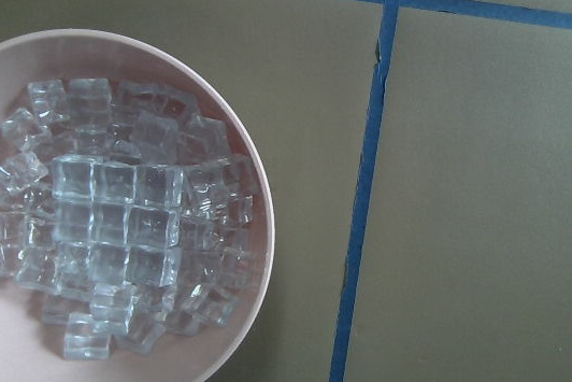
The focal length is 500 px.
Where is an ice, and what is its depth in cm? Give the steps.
Location: (86, 342)
Edge pixels: (65, 336), (110, 336)
Size in the image = 110 - 65 = 45 px
Actual size ≈ 2.7 cm
Depth = focal length × actual size / size in the image = 500 × 2.7 / 45 = 30.0 cm
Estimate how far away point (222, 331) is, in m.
0.289
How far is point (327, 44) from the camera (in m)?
0.337
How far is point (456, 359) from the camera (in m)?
0.350
